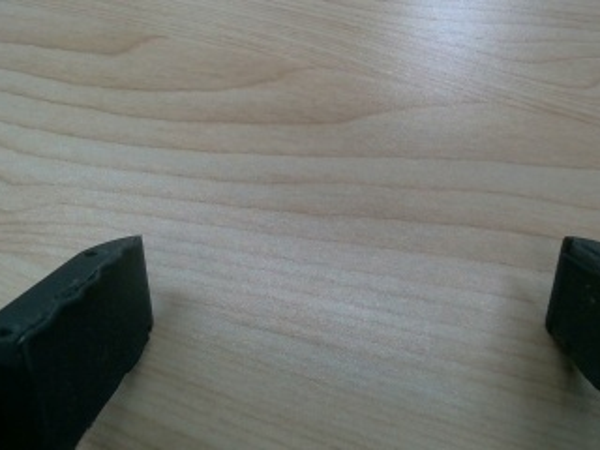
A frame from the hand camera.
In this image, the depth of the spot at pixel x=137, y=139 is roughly 4.9 in.
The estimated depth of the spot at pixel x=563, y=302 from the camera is 3.1 in.
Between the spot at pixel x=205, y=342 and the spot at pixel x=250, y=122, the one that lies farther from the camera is the spot at pixel x=250, y=122.
